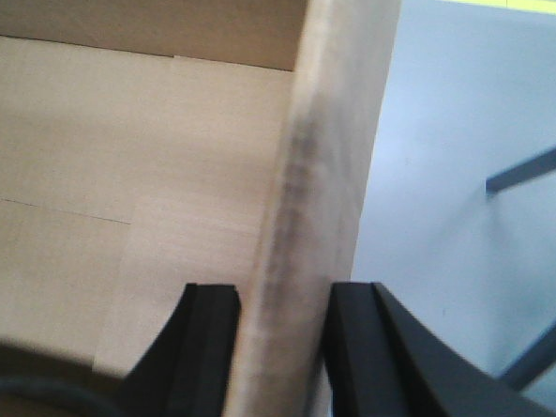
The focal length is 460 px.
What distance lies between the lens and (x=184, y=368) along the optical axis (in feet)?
0.279

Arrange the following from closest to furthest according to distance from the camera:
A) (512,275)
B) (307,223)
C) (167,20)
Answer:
(307,223), (167,20), (512,275)

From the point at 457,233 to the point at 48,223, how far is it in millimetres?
1088

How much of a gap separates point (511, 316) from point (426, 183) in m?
0.394

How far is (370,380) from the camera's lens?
0.084 metres

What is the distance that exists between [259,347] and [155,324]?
0.237 metres

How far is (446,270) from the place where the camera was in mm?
1205

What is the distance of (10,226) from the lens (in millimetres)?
347

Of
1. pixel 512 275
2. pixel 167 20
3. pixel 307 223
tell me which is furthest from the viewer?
pixel 512 275

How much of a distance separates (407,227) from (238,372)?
121.1 centimetres

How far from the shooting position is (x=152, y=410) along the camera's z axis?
0.075 meters

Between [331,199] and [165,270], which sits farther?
[165,270]

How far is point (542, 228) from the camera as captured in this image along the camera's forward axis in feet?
4.083

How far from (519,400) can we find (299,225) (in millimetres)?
47

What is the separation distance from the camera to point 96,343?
321 millimetres

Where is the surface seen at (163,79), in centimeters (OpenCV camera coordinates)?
(-8.7, -9.9, 34.9)

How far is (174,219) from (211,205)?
0.090 feet

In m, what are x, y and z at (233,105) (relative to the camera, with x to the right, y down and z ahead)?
(-0.032, -0.075, 0.333)

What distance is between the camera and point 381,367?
0.283ft

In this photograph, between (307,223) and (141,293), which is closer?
(307,223)

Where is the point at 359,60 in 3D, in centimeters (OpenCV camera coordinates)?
(2.1, -3.9, 11.9)

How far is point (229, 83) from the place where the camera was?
339mm

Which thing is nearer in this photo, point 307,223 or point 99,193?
point 307,223
